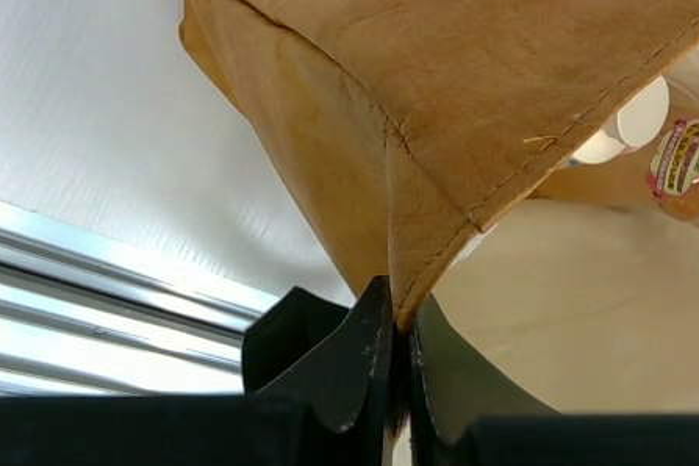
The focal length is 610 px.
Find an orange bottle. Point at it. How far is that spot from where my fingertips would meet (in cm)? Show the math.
Where the fingertips would meet: at (398, 292), depth ≈ 14.9 cm
Orange bottle: at (691, 164), depth ≈ 32.4 cm
Forward = object depth - fingertip depth = 32.4 - 14.9 = 17.5 cm
Right of the fingertips ≈ 15.8 cm
Down from the fingertips ≈ -4.5 cm
Total distance = sqrt(forward^2 + right^2 + down^2) = sqrt(17.5^2 + 15.8^2 + (-4.5)^2) = 24.0 cm
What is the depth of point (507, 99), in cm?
11.8
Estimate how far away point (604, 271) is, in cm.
36.6
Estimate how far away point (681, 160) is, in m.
0.328
